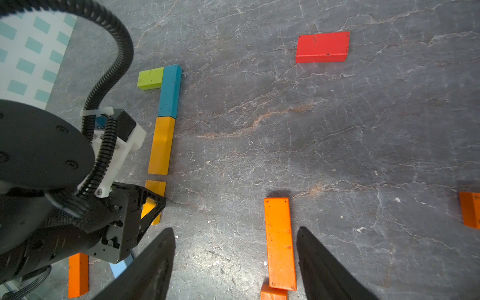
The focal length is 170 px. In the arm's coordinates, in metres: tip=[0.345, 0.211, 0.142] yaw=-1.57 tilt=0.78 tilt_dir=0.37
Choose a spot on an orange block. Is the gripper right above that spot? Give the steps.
Orange block: pixel (282, 276)
Going straight down, the gripper lands at: (268, 215)
Gap right in the image ≈ 0.012 m
Gap up in the image ≈ -0.059 m
Image right, in the arm's axes = (cos(yaw), sin(yaw)) = (cos(-1.57), sin(-1.57)) = (0.001, -1.000)
Image up, in the arm's axes = (-sin(yaw), cos(yaw)) = (1.000, 0.001)
Move = gap right × image right + gap up × image up = 0.012 × (0.001, -1.000) + (-0.059) × (1.000, 0.001) = (-0.059, -0.012) m
Goal = tip + move = (0.345, 0.211) + (-0.059, -0.012) = (0.286, 0.199) m
Distance to move = √((-0.059)² + (-0.012)²) = 0.060 m
Lined up (within 0.02 m)? 0.060 ≥ 0.02, so no
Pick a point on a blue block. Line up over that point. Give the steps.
Blue block: pixel (172, 71)
Going straight down, the gripper lands at: (268, 215)
Gap right in the image ≈ -0.159 m
Gap up in the image ≈ 0.217 m
Image right, in the arm's axes = (cos(yaw), sin(yaw)) = (cos(-1.57), sin(-1.57)) = (0.001, -1.000)
Image up, in the arm's axes = (-sin(yaw), cos(yaw)) = (1.000, 0.001)
Move = gap right × image right + gap up × image up = -0.159 × (0.001, -1.000) + 0.217 × (1.000, 0.001) = (0.217, 0.159) m
Goal = tip + move = (0.345, 0.211) + (0.217, 0.159) = (0.562, 0.370) m
Distance to move = √(0.217² + 0.159²) = 0.269 m
Already lined up (within 0.02 m)? 0.269 ≥ 0.02, so no
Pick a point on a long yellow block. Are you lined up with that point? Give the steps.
Long yellow block: pixel (165, 122)
Going straight down, the gripper lands at: (268, 215)
Gap right in the image ≈ -0.167 m
Gap up in the image ≈ 0.130 m
Image right, in the arm's axes = (cos(yaw), sin(yaw)) = (cos(-1.57), sin(-1.57)) = (0.001, -1.000)
Image up, in the arm's axes = (-sin(yaw), cos(yaw)) = (1.000, 0.001)
Move = gap right × image right + gap up × image up = -0.167 × (0.001, -1.000) + 0.130 × (1.000, 0.001) = (0.130, 0.167) m
Goal = tip + move = (0.345, 0.211) + (0.130, 0.167) = (0.475, 0.378) m
Distance to move = √(0.130² + 0.167²) = 0.212 m
Lined up (within 0.02 m)? 0.212 ≥ 0.02, so no
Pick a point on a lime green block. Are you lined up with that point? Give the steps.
Lime green block: pixel (150, 77)
Going straight down, the gripper lands at: (268, 215)
Gap right in the image ≈ -0.209 m
Gap up in the image ≈ 0.217 m
Image right, in the arm's axes = (cos(yaw), sin(yaw)) = (cos(-1.57), sin(-1.57)) = (0.001, -1.000)
Image up, in the arm's axes = (-sin(yaw), cos(yaw)) = (1.000, 0.001)
Move = gap right × image right + gap up × image up = -0.209 × (0.001, -1.000) + 0.217 × (1.000, 0.001) = (0.217, 0.209) m
Goal = tip + move = (0.345, 0.211) + (0.217, 0.209) = (0.562, 0.420) m
Distance to move = √(0.217² + 0.209²) = 0.301 m
Lined up (within 0.02 m)? 0.301 ≥ 0.02, so no
